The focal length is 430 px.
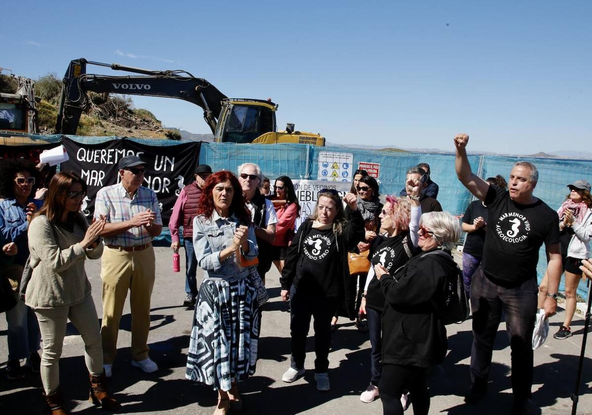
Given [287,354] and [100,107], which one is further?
[100,107]

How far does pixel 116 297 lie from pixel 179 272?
11.7ft

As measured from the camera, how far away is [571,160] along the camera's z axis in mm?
7059

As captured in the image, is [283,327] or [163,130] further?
[163,130]

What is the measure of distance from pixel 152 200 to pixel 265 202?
106 cm

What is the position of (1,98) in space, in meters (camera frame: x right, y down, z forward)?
(-7.95, -2.94, 11.55)

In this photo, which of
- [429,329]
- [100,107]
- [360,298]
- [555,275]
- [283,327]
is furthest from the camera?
[100,107]

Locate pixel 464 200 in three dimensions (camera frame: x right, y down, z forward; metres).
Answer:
(3.89, -0.16, 9.87)

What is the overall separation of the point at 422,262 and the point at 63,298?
2565mm

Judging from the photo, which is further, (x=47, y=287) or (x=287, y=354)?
(x=287, y=354)

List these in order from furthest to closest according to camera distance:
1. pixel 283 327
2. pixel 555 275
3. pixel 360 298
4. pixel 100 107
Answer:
pixel 100 107 → pixel 283 327 → pixel 360 298 → pixel 555 275

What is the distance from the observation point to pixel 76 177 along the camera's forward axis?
3.21m

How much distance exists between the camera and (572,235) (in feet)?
17.9

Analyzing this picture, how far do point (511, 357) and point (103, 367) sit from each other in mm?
3514

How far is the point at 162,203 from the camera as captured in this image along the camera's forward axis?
373 inches

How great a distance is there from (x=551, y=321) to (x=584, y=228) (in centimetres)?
161

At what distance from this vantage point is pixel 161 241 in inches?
381

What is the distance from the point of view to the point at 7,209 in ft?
12.2

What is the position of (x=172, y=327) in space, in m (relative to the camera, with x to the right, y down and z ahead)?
(-1.49, 1.45, 5.15)

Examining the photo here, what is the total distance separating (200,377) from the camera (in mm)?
3234

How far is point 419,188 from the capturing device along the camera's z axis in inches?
180

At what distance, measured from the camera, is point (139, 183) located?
12.9 ft

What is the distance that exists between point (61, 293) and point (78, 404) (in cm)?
104
